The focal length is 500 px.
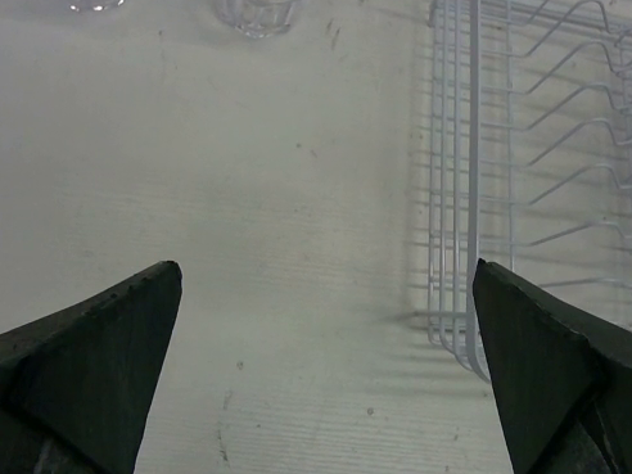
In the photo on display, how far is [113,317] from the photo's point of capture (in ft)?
0.363

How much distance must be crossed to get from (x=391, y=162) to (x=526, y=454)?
0.917 feet

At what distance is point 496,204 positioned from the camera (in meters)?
0.377

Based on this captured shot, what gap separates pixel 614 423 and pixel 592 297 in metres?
0.355

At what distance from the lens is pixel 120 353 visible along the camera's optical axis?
11.4cm

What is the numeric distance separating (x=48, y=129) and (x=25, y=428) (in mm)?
294

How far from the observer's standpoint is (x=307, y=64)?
36.7 centimetres

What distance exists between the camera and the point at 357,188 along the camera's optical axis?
0.360 metres

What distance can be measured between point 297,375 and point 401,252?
0.111 meters

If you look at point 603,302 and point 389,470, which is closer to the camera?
point 389,470

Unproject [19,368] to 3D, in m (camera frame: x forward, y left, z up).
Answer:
(0.081, 0.046, -0.020)

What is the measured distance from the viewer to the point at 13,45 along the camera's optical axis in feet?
1.090

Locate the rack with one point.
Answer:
(470, 158)

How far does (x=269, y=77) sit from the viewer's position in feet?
1.181

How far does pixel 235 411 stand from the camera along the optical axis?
0.324 metres

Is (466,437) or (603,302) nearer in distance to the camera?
(466,437)

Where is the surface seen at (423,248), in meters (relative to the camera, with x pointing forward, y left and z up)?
(0.362, -0.078, -0.008)

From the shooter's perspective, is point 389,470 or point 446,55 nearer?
point 389,470
